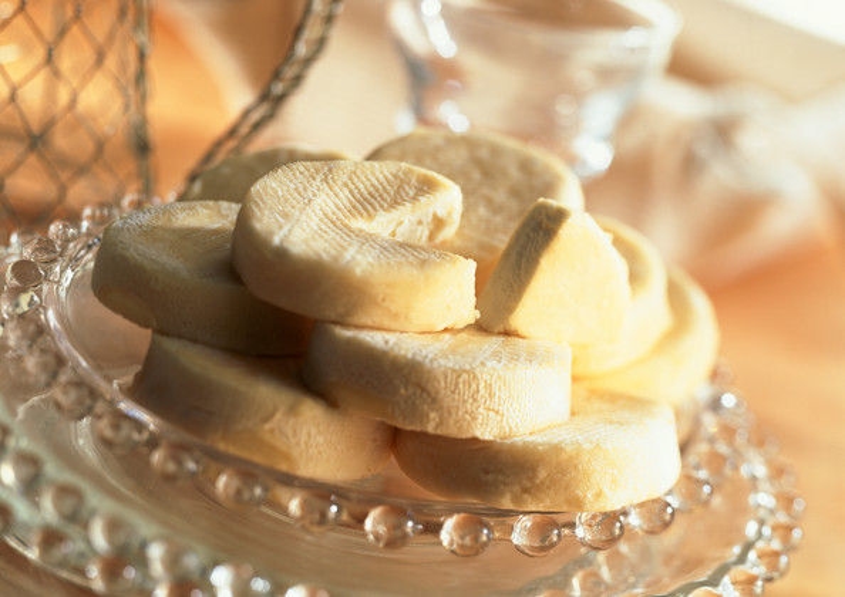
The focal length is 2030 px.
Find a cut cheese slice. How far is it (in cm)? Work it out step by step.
Location: (556, 458)
Edges: (406, 472), (676, 449)
Apparent size = √((676 - 406)² + (472 - 449)²) = 271 px
Actual size ≈ 6.2 cm
Distance from the camera = focal length · actual size / apparent size = 2030 · 6.2 / 271 = 46.4 cm
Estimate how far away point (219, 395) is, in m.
0.450
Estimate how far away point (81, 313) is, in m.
0.488
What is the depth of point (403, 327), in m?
0.463
